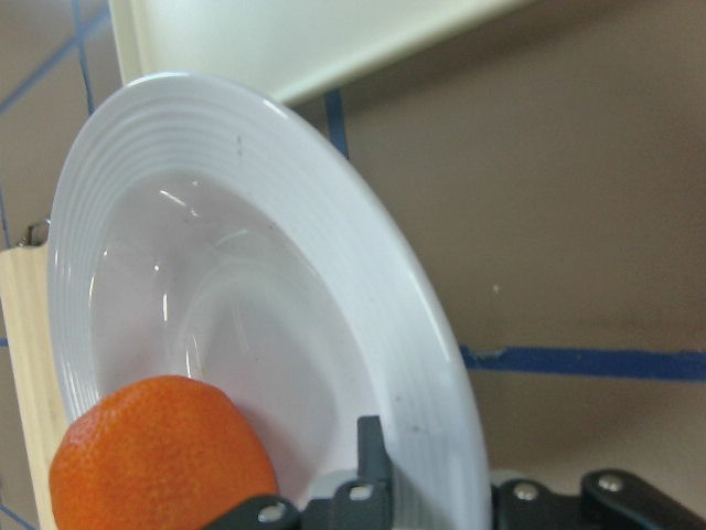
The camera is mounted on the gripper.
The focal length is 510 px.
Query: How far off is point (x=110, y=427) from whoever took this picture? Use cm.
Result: 16.6 cm
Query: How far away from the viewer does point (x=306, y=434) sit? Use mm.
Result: 186 mm
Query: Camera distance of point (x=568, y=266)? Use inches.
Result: 7.2 in
